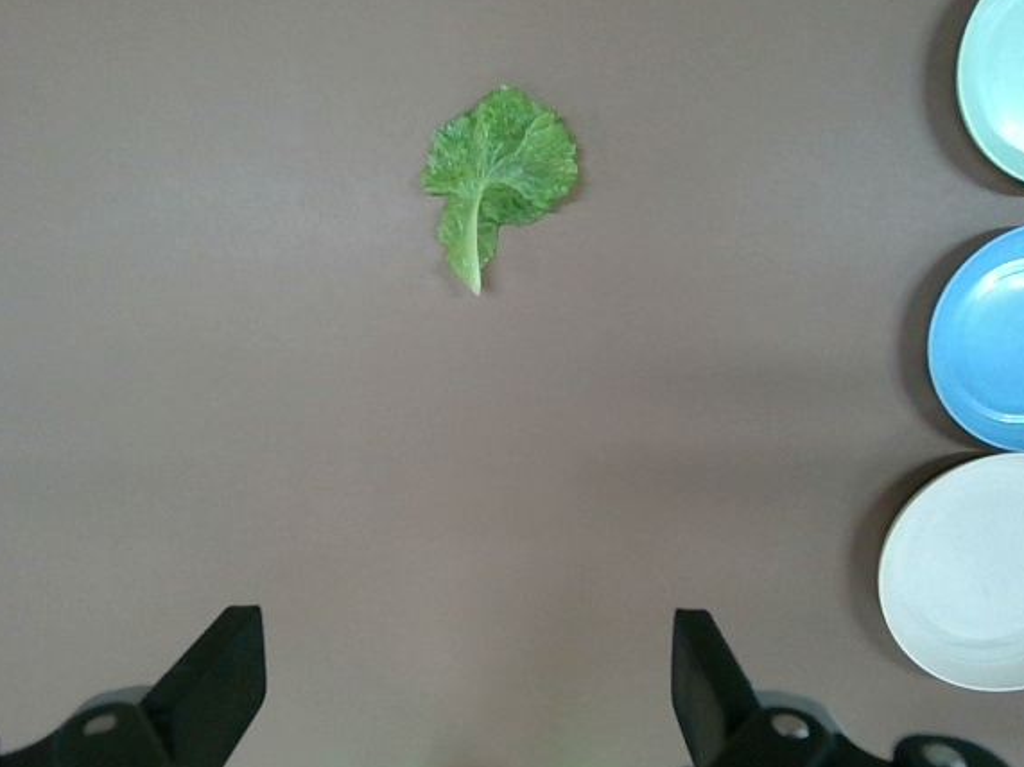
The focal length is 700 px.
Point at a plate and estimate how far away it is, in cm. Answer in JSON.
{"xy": [981, 549], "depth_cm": 63.2}
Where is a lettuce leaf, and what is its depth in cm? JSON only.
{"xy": [503, 162], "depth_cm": 58.3}
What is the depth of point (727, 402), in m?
0.626
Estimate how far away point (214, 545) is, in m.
0.664
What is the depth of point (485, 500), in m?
0.648
